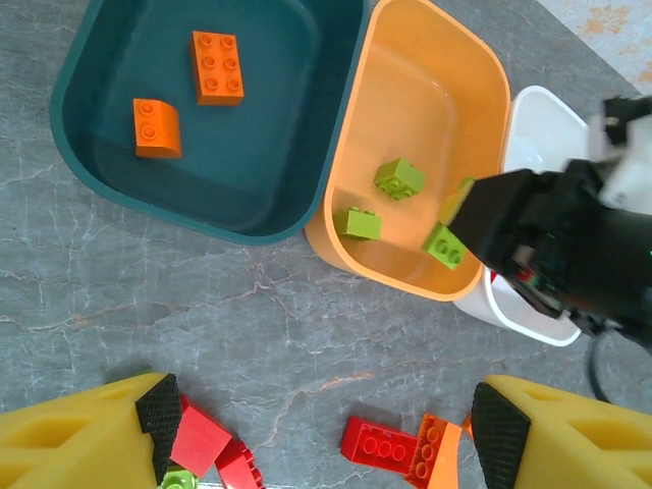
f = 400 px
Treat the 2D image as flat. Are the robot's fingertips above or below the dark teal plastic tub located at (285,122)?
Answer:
Below.
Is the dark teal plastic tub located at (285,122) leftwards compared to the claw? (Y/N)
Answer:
Y.
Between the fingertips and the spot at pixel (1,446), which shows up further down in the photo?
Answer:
The spot at pixel (1,446).
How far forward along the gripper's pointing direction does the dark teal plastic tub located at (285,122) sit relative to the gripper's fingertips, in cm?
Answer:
28.0 cm.
